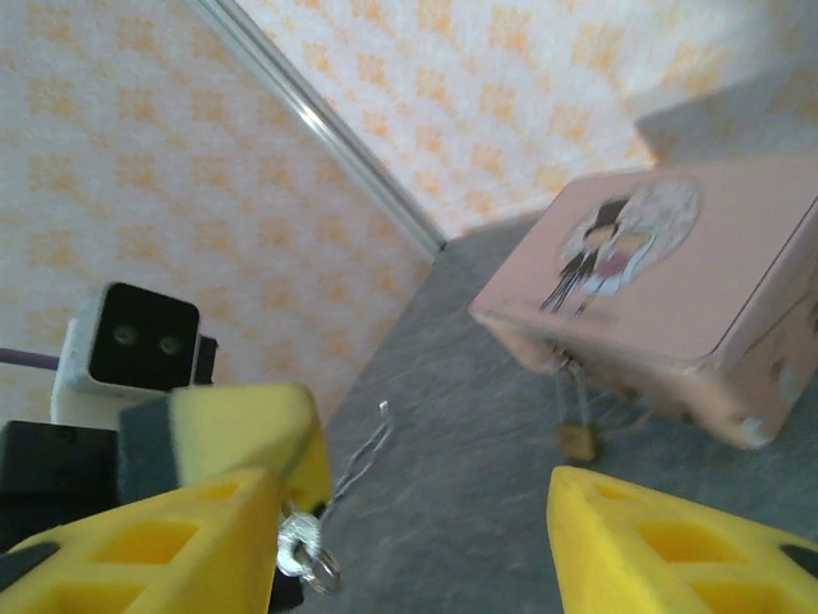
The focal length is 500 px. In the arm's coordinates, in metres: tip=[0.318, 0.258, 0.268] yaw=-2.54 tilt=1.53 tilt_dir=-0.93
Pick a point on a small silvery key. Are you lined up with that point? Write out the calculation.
Small silvery key: at (304, 554)
Spot straight below the gripper: below the image
Error right in the image ≈ -0.066 m
Error up in the image ≈ 0.029 m
Image right, in the arm's axes = (cos(yaw), sin(yaw)) = (cos(-2.54), sin(-2.54)) = (-0.824, -0.566)
Image up, in the arm's axes = (-sin(yaw), cos(yaw)) = (0.566, -0.824)
Move = error right · image right + error up · image up = -0.066 · (-0.824, -0.566) + 0.029 · (0.566, -0.824) = (0.071, 0.013) m
Goal = tip + move = (0.318, 0.258) + (0.071, 0.013) = (0.389, 0.271) m
Length of the move = √(0.071² + 0.013²) = 0.072 m
Lined up (within 0.02 m)? 0.072 ≥ 0.02, so no
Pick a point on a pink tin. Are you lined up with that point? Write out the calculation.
Pink tin: at (665, 269)
Spot straight below the gripper: below the image
Error right in the image ≈ 0.083 m
Error up in the image ≈ 0.234 m
Image right, in the arm's axes = (cos(yaw), sin(yaw)) = (cos(-2.54), sin(-2.54)) = (-0.824, -0.566)
Image up, in the arm's axes = (-sin(yaw), cos(yaw)) = (0.566, -0.824)
Move = error right · image right + error up · image up = 0.083 · (-0.824, -0.566) + 0.234 · (0.566, -0.824) = (0.064, -0.240) m
Goal = tip + move = (0.318, 0.258) + (0.064, -0.240) = (0.382, 0.018) m
Length of the move = √(0.064² + (-0.240)²) = 0.248 m
Lined up (within 0.02 m)? 0.248 ≥ 0.02, so no
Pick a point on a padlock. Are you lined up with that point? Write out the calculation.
Padlock: at (578, 441)
Spot straight below the gripper: below the image
Error right in the image ≈ -0.034 m
Error up in the image ≈ 0.208 m
Image right, in the arm's axes = (cos(yaw), sin(yaw)) = (cos(-2.54), sin(-2.54)) = (-0.824, -0.566)
Image up, in the arm's axes = (-sin(yaw), cos(yaw)) = (0.566, -0.824)
Move = error right · image right + error up · image up = -0.034 · (-0.824, -0.566) + 0.208 · (0.566, -0.824) = (0.146, -0.152) m
Goal = tip + move = (0.318, 0.258) + (0.146, -0.152) = (0.464, 0.106) m
Length of the move = √(0.146² + (-0.152)²) = 0.211 m
Lined up (within 0.02 m)? 0.211 ≥ 0.02, so no
